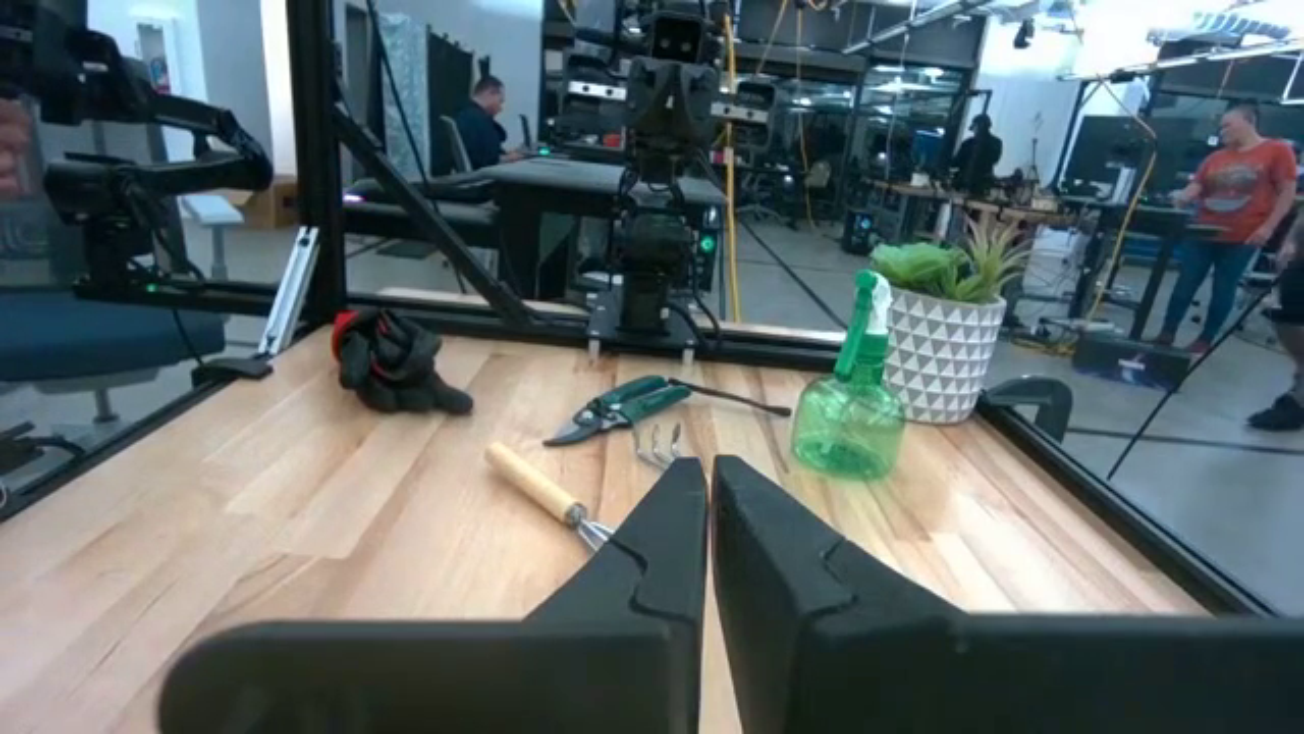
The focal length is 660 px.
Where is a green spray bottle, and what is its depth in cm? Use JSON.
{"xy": [848, 427], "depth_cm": 50.6}
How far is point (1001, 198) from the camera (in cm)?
505.6
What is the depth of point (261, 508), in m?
0.41
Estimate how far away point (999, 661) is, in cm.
3.5
